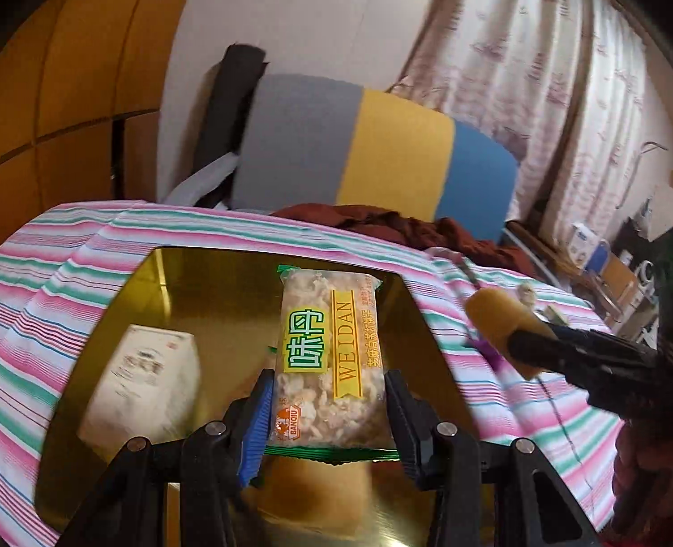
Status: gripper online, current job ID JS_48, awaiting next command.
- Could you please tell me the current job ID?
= The current job ID is JS_48.
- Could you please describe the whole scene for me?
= A black gripper holds a clear snack package labelled WEI DAN above a shiny gold tray that also contains a white box. The tray rests on a striped pink, green and white sheet, with a grey, yellow and blue cushion and a brown cloth behind it. On the right, another black gripper holds a tan, rounded object, and patterned curtains hang in the background.
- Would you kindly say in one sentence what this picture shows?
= The picture shows a black gripper holding a packaged snack over a gold tray on a striped sheet in a room with curtains.
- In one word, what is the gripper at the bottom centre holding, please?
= Package
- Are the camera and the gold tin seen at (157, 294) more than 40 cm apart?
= no
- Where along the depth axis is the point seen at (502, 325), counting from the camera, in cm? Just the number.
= 15.4
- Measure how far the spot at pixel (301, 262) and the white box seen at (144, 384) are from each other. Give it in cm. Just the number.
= 19.2
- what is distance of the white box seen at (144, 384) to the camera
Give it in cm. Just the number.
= 12.1
